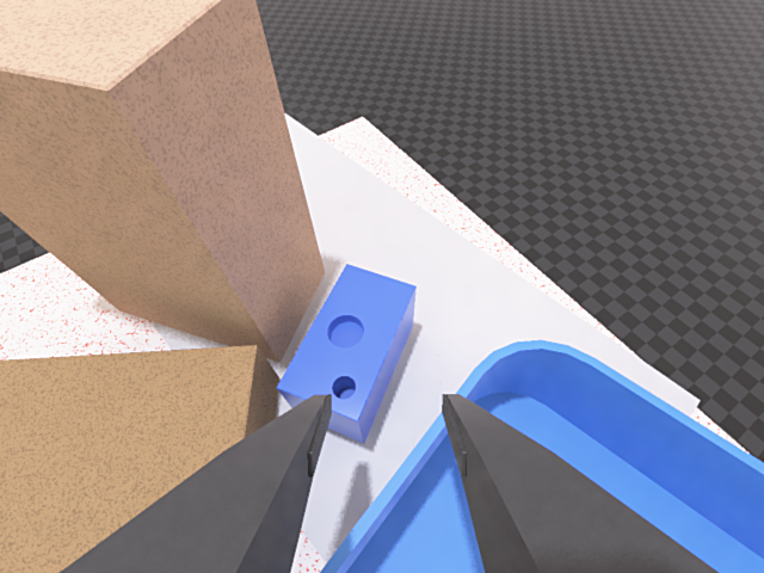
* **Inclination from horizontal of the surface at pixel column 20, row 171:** 90°
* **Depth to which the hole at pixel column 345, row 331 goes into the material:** 0.8 cm
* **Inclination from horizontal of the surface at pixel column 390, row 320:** 0°
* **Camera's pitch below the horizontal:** 57°
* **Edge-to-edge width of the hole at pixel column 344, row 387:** 1.2 cm
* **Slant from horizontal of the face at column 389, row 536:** 0°
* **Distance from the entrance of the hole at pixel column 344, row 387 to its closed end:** 1.8 cm
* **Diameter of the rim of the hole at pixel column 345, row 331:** 1.9 cm
